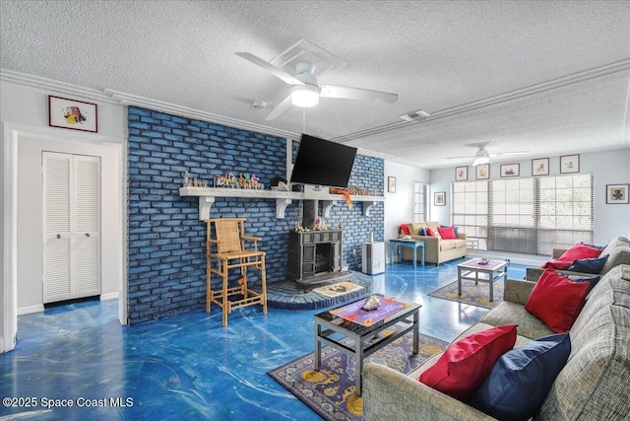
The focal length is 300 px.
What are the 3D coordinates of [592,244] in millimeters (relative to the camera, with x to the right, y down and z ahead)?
(5569, 673, 5977)

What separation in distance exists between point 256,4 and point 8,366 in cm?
341

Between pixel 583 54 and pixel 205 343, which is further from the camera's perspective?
pixel 205 343

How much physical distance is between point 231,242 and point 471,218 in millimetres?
6489

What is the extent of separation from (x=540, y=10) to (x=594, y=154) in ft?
19.3

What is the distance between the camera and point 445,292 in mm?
4492

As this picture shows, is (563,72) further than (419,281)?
No

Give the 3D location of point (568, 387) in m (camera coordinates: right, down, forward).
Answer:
(0.82, 0.57, 0.96)

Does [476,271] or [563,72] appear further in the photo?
[476,271]

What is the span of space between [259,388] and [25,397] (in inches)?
64.6

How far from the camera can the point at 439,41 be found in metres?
2.12

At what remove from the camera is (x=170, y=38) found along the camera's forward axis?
208 centimetres

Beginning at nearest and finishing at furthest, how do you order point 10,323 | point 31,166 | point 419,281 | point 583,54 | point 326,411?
1. point 326,411
2. point 583,54
3. point 10,323
4. point 31,166
5. point 419,281

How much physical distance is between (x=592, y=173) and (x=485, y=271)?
3997 millimetres

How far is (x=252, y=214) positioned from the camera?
173 inches

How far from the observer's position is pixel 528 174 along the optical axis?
21.9ft

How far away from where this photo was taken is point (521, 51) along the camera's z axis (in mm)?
2238

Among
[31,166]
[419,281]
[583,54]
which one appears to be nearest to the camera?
[583,54]

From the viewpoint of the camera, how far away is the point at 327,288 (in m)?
4.36

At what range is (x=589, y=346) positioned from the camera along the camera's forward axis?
1029mm

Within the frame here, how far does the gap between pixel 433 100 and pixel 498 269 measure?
2.70m

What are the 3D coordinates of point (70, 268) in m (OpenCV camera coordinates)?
(-3.34, 0.79, 4.06)

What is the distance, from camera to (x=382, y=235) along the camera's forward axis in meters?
6.73
